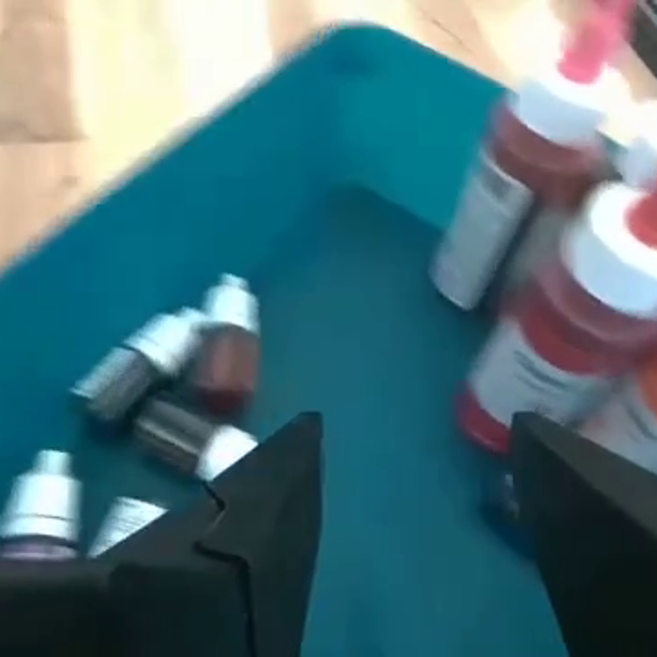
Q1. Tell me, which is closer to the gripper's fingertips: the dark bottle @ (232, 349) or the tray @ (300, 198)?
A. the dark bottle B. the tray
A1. A.

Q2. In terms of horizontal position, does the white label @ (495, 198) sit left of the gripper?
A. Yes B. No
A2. B.

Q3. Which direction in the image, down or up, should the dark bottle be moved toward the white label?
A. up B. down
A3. A.

